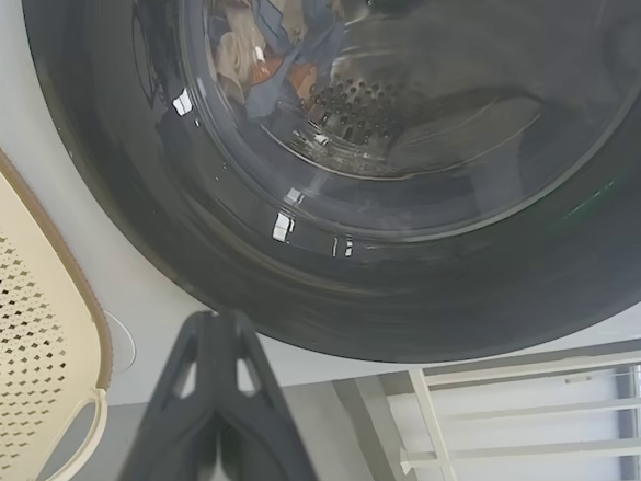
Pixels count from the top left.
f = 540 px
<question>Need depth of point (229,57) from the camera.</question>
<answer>approximately 39.6 centimeters</answer>
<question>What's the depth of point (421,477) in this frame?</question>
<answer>approximately 186.1 centimeters</answer>
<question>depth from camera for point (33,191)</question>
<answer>approximately 42.0 centimeters</answer>
